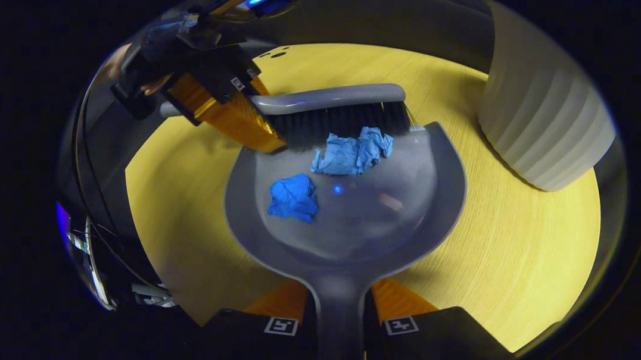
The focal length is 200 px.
1. What is the Euclidean distance between pixel [413, 180] and the dustpan at [431, 207]? Use a full sentence.
Pixel [413, 180] and the dustpan at [431, 207] are 34 mm apart.
2. Between pixel [477, 109] and pixel [444, 262], how far is it? Use a full sentence.
The vector from pixel [444, 262] to pixel [477, 109] has a length of 259 mm.
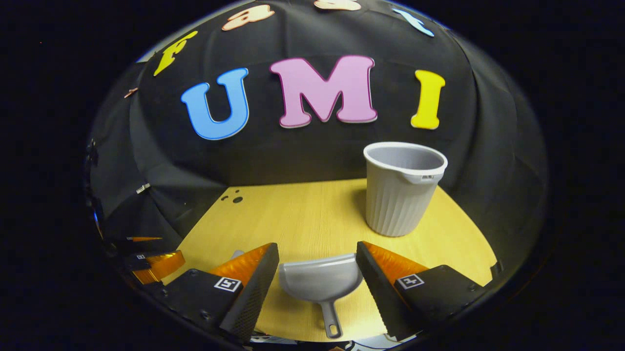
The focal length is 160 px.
3. What is the Euclidean distance between pixel [389, 84] and the bin at [403, 187]? Use a full sentence.
Pixel [389, 84] and the bin at [403, 187] are 434 mm apart.
4. Between pixel [248, 186] and pixel [343, 147], how far is it? Use a full sentence.
The vector from pixel [343, 147] to pixel [248, 186] has a length of 571 mm.
